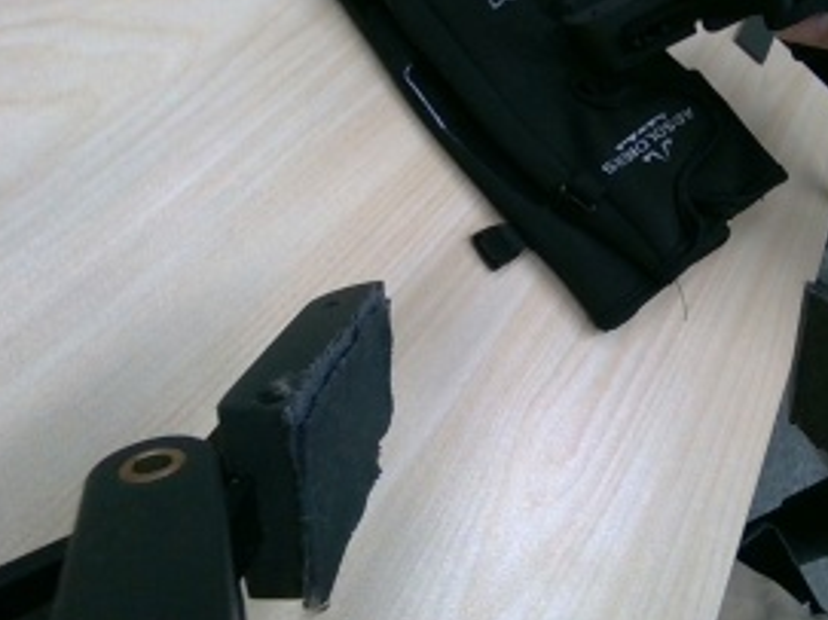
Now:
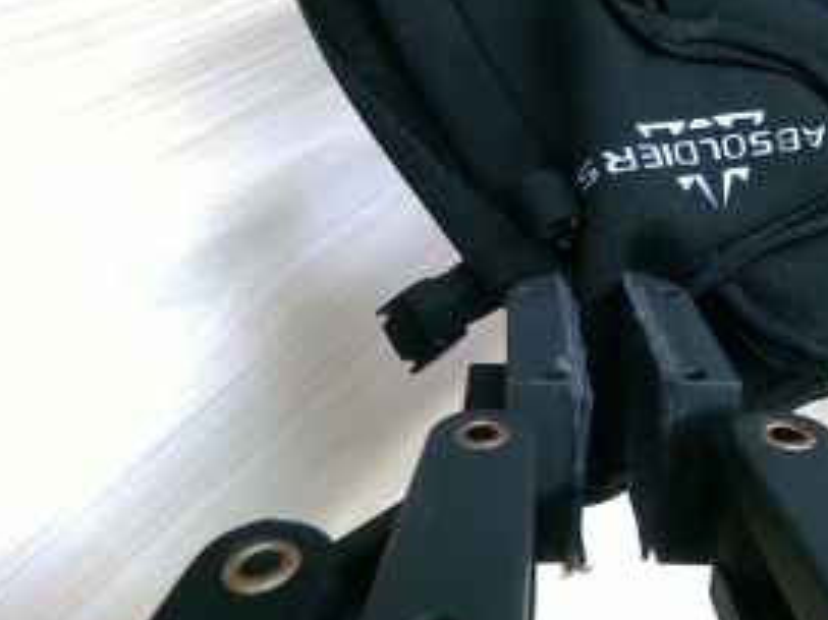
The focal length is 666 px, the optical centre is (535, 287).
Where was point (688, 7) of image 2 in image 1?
moved
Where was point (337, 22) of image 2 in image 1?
moved
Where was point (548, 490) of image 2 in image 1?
on the gripper
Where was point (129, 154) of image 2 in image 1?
out of view
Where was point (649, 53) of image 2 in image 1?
moved
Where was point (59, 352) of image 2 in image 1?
out of view
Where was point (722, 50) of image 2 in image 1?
moved
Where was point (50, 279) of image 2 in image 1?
out of view
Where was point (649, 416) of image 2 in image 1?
on the gripper
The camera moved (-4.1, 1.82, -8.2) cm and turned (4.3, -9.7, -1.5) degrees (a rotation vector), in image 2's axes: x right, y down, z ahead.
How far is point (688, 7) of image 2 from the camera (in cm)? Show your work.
In image 1: it moved, so can't triangulate
Estimated depth ≈ 12.1 cm
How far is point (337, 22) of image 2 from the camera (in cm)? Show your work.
In image 1: it moved, so can't triangulate
Estimated depth ≈ 11.2 cm
